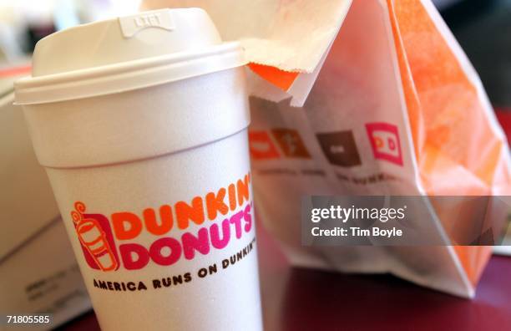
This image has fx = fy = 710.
real length of the lid tab at (146, 22)?
Answer: 2.0 centimetres
Before I go further, how long is the plastic cup lid at (125, 55)?
Answer: 8.9 centimetres
What distance is the lid tab at (146, 22) from the camera at?
Answer: 28.1 centimetres
